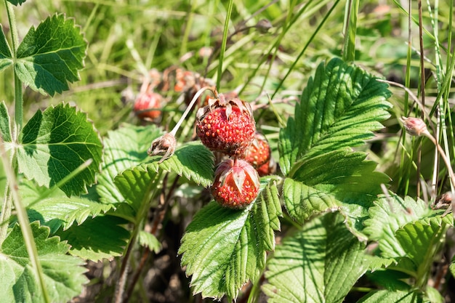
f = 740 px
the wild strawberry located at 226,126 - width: 1.3 centimeters
